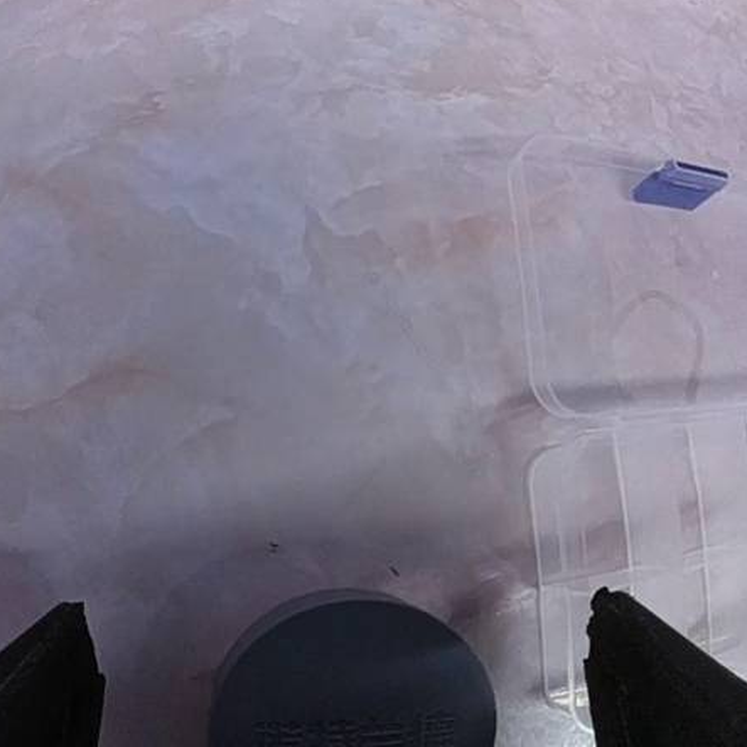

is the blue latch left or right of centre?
Right.
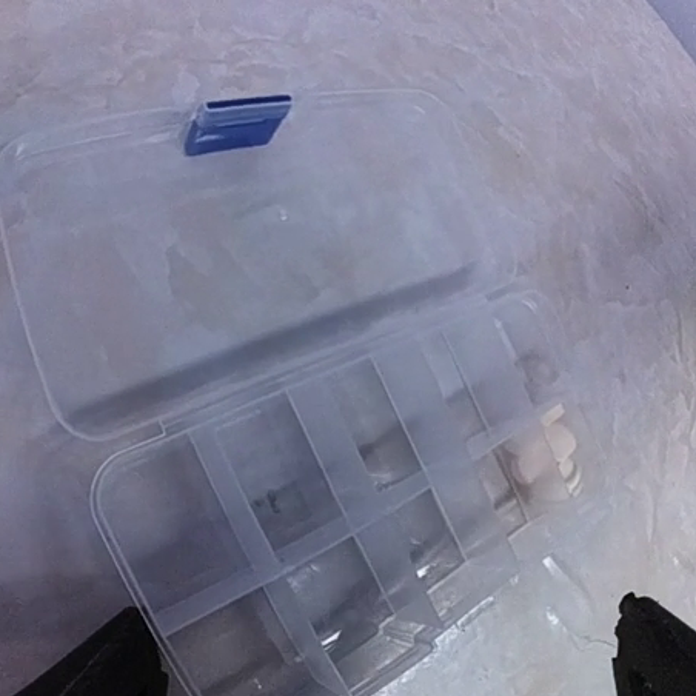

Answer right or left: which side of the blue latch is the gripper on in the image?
Right.
